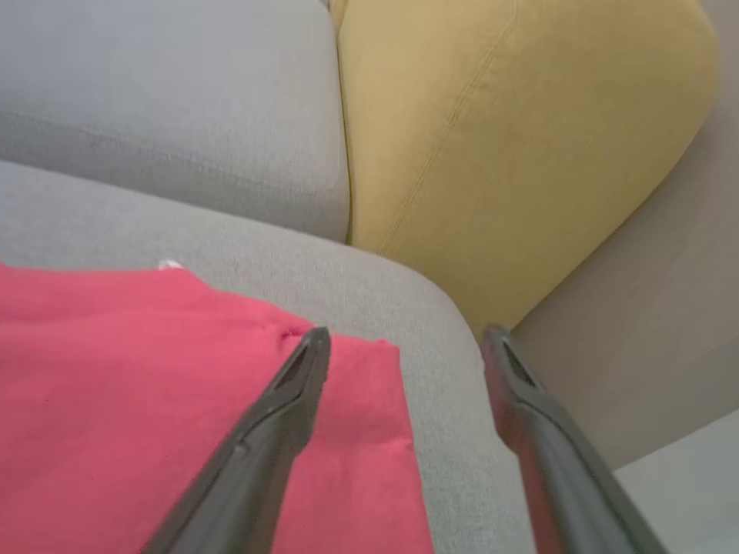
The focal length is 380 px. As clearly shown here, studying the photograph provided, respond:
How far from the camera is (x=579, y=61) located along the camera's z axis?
0.330 m

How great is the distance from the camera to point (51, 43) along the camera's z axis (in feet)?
1.432

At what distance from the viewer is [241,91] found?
0.533 metres

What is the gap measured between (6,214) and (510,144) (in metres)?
0.397

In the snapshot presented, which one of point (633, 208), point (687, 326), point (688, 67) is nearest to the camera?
point (688, 67)

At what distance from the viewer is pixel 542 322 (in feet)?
1.894

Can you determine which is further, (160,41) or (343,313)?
(160,41)

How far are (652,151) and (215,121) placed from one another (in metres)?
0.486

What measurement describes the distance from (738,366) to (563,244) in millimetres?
224

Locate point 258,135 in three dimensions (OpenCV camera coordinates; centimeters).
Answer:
(-13.4, -17.1, 48.4)

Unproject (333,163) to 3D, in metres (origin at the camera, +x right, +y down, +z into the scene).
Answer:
(-0.048, -0.154, 0.537)

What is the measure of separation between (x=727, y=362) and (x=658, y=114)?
267 mm

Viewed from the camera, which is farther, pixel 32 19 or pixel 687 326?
pixel 32 19

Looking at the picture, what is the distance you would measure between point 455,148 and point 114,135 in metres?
0.340

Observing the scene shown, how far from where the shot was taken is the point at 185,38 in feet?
1.855

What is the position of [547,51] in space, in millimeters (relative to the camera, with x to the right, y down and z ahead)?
(155, -197, 330)

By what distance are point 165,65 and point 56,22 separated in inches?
4.81

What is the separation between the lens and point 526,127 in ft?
1.187

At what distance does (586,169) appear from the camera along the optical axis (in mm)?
390

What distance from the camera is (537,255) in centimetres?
46.5

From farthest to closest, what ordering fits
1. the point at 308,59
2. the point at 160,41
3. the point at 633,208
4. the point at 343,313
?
1. the point at 308,59
2. the point at 160,41
3. the point at 633,208
4. the point at 343,313

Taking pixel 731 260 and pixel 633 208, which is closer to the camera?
pixel 731 260

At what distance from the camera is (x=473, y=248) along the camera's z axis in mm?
451
